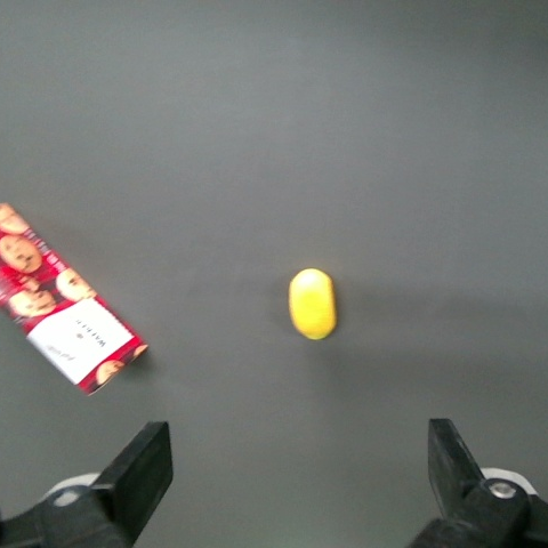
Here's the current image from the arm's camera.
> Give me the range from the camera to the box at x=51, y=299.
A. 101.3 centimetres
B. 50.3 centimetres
B. 50.3 centimetres
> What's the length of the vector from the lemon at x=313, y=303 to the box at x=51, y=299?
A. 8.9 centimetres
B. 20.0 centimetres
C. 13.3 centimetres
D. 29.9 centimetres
D. 29.9 centimetres
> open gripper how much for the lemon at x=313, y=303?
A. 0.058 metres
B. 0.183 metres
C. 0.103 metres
A. 0.058 metres
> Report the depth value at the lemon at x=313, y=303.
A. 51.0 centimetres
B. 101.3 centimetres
A. 51.0 centimetres
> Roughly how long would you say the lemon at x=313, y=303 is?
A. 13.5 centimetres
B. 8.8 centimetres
B. 8.8 centimetres
